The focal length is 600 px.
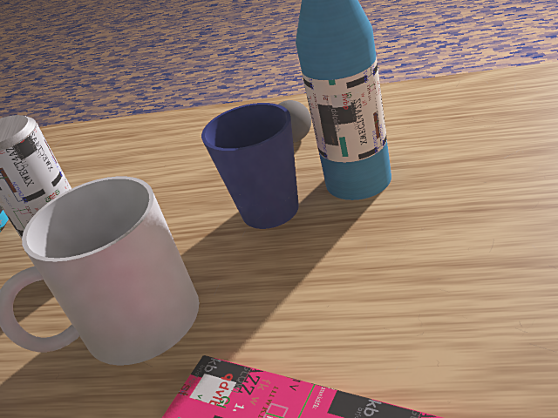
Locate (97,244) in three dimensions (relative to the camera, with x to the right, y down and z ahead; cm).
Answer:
(-13.7, 2.7, 45.8)

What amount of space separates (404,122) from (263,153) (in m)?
0.20

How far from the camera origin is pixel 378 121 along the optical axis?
0.48 meters

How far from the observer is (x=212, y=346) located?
0.42m

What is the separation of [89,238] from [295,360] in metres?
0.18

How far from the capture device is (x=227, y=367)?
0.39 metres

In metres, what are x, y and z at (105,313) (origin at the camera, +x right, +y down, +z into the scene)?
(-0.112, 0.068, 0.392)

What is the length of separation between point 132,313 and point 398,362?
175 millimetres

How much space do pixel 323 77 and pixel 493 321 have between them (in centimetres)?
21.4

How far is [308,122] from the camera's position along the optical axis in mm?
595

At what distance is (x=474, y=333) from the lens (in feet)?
1.24

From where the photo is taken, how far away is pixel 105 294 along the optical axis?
38.3 cm

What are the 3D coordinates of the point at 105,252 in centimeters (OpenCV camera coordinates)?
(-10.5, 2.6, 36.7)

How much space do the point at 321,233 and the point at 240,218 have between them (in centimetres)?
8.2

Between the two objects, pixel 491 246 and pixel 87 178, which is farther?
pixel 87 178

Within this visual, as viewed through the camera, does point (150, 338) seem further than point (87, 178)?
No

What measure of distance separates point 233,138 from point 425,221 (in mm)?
177

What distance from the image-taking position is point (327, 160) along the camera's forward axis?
19.82 inches

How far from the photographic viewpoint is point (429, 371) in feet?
1.19

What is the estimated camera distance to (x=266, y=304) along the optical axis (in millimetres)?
440
